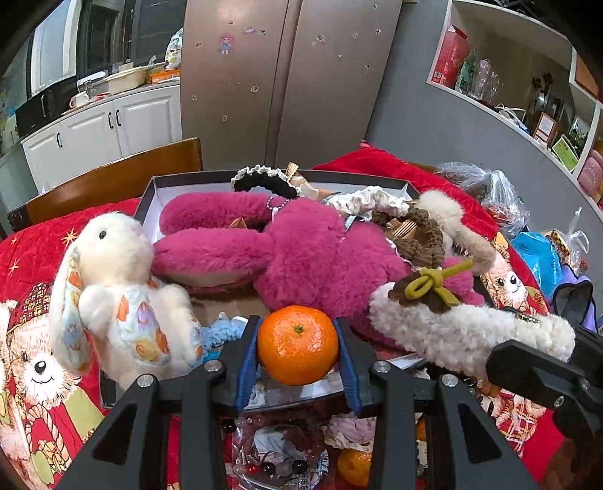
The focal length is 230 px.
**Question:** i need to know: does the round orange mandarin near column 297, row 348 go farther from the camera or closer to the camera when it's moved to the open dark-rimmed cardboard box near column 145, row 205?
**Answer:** farther

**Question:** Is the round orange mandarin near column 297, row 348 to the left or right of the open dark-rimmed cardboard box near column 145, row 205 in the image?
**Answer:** right

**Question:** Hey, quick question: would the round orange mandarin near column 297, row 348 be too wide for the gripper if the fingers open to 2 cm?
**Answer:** yes

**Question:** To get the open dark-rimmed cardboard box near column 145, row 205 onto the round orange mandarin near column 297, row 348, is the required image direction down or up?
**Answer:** down

